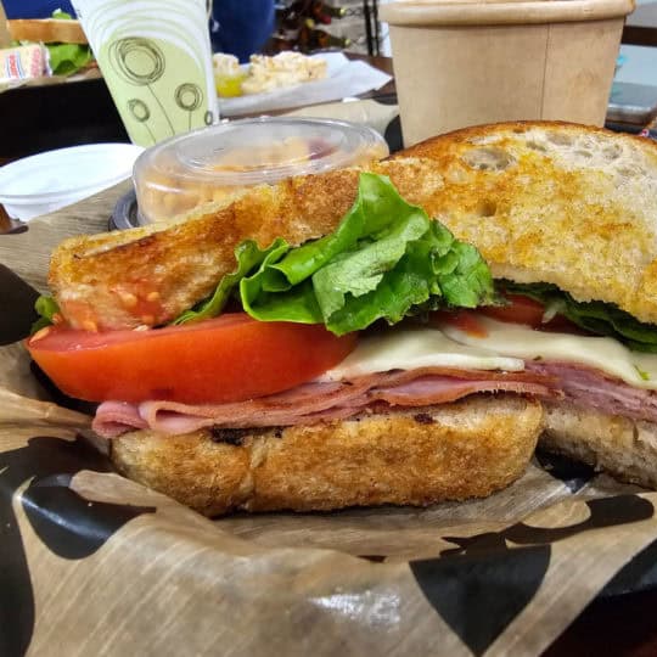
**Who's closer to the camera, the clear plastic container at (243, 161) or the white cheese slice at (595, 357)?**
the white cheese slice

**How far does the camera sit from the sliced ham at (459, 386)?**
6.8 inches

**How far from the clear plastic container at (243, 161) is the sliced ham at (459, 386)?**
4.1 inches

